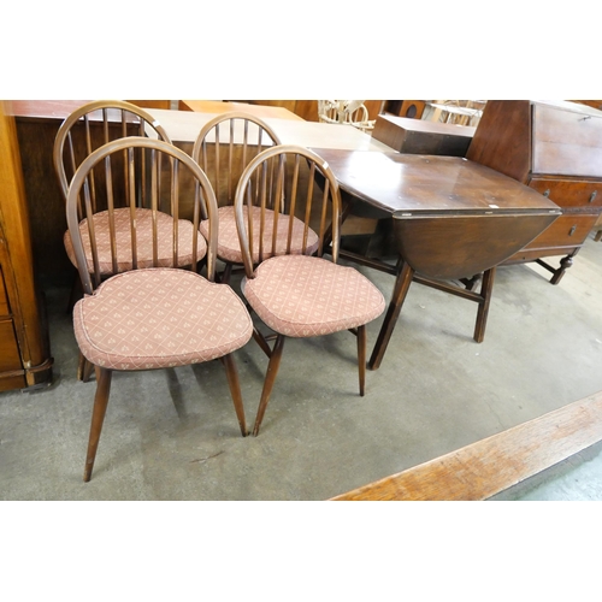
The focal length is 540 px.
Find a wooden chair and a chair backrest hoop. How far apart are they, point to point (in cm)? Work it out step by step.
Wooden chair: pixel (158, 287), depth ≈ 143.9 cm
Chair backrest hoop: pixel (143, 146), depth ≈ 137.6 cm
Offset in the image plane ≈ 35.5 cm
Depth offset = 143.9 − 137.6 = 6.3 cm
Distance = √(offset in the image plane² + depth offset²) = √(35.5² + 6.3²) = 36.1 cm
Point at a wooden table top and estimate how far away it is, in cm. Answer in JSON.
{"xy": [430, 184], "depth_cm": 178.9}
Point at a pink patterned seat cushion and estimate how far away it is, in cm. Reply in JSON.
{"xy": [159, 320], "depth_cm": 133.4}
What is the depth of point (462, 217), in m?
1.655
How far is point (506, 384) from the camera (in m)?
2.013
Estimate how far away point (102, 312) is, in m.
1.318
